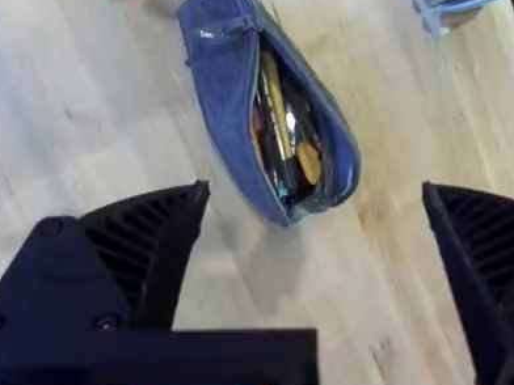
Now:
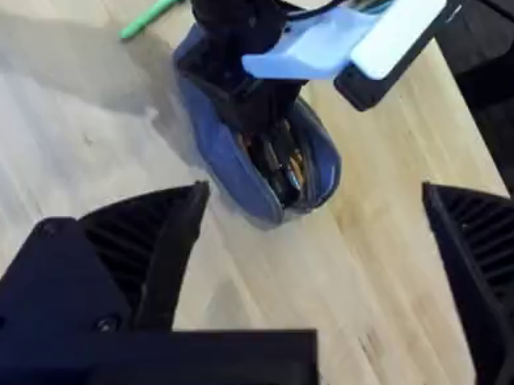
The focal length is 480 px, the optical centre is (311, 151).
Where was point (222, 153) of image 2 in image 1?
[224, 139]
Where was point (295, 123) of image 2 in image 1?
[314, 107]
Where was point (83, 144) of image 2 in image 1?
[65, 119]
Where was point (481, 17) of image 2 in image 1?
out of view
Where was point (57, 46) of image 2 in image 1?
[37, 0]
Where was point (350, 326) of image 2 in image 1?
[362, 333]
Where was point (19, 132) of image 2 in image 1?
out of view
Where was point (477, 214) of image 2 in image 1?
on the gripper
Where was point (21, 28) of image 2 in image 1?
out of view
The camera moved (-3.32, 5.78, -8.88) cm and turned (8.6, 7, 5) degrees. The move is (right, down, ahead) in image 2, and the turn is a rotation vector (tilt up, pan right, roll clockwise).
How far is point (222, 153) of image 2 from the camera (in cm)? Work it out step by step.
Match in image 1: (224, 139)
Lens distortion: small
With the camera's turn undone = (224, 139) rotated by (-8.6, -7, -5) degrees = (163, 223)
Disparity in y = 223 - 153 = 70 px
Pixels from centre = 223 - 151 = 72 px
Depth = (focal length * move down - pixels from centre * move ahead) / disparity = (480 * 5.78 - 72 * (-8.88)) / 70 = (2774.4 - (-639.36)) / 70 = 3413.76 / 70 = 48.8 cm
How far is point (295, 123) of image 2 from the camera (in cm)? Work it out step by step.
Match in image 1: (314, 107)
Lens distortion: small
With the camera's turn undone = (314, 107) rotated by (-8.6, -7, -5) degrees = (254, 182)
Disparity in y = 182 - 123 = 59 px
Pixels from centre = 182 - 151 = 31 px
Depth = (focal length * move down - pixels from centre * move ahead) / disparity = (480 * 5.78 - 31 * (-8.88)) / 59 = (2774.4 - (-275.28)) / 59 = 3049.68 / 59 = 51.7 cm
